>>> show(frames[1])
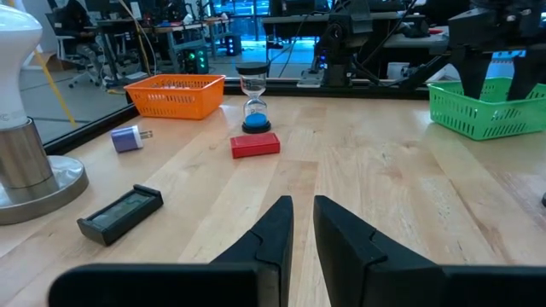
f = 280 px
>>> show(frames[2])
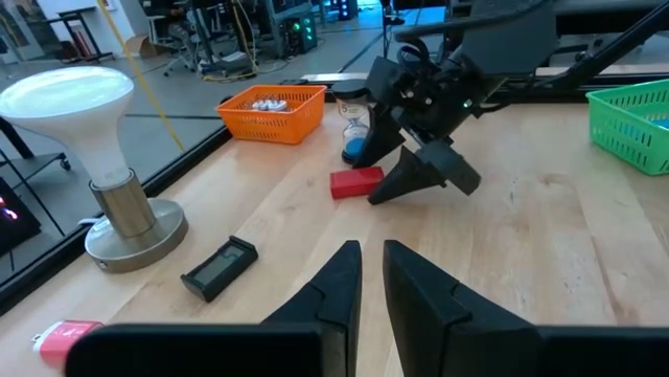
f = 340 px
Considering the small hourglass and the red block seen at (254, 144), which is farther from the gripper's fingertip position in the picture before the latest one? The small hourglass.
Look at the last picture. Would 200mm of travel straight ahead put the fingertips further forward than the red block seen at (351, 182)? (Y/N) N.
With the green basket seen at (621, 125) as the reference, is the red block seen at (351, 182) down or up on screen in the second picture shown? Down.
